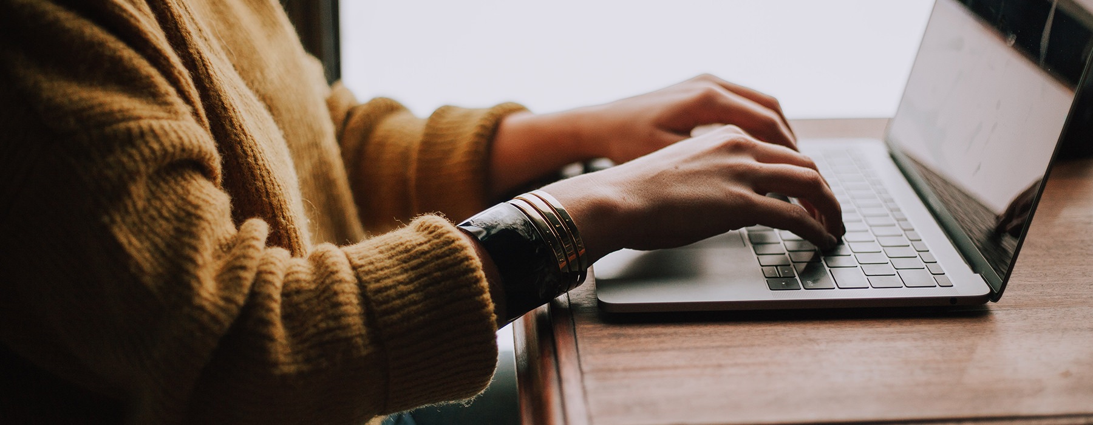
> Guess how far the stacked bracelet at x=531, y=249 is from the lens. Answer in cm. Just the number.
40.6
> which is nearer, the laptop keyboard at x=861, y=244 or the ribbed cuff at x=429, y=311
ribbed cuff
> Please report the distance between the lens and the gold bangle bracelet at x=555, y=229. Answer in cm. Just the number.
41.5
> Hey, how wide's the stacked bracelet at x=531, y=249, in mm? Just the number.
56
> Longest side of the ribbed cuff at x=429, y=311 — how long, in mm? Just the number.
87
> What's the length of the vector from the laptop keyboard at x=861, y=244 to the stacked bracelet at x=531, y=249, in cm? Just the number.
21.0
